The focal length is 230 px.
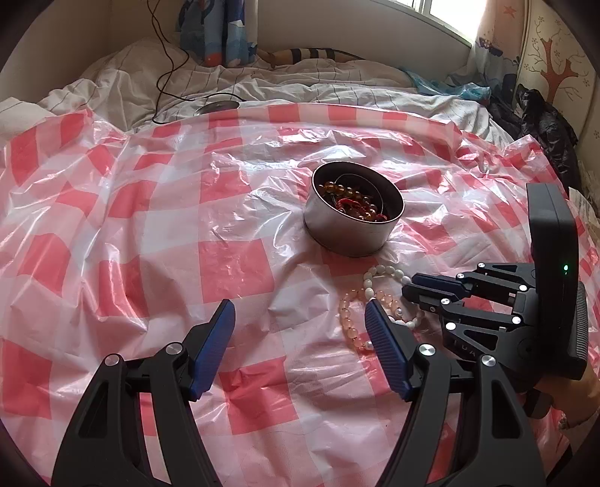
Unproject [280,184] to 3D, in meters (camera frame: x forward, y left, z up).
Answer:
(0.258, 0.020, 0.069)

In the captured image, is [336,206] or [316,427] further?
[336,206]

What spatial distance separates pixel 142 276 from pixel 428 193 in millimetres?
369

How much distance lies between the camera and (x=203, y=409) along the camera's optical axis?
124 millimetres

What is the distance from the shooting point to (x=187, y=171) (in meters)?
0.254

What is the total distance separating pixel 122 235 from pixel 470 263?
0.377 metres

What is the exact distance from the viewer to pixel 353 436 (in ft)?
0.376

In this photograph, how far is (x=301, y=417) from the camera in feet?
0.405

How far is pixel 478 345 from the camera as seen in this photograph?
96 millimetres

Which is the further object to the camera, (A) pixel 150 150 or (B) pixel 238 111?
(B) pixel 238 111

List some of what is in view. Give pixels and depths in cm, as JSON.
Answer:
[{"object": "pink-and-white checked plastic sheet", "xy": [150, 224], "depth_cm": 19.1}]

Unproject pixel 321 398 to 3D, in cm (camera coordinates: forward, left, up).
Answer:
(13.4, -1.6, -10.7)

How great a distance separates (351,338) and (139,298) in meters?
0.177

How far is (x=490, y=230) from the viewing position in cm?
23.7

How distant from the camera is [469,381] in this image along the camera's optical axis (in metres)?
0.056

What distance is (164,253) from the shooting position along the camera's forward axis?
0.568 feet

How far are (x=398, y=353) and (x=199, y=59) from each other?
810 millimetres

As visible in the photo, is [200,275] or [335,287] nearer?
[200,275]
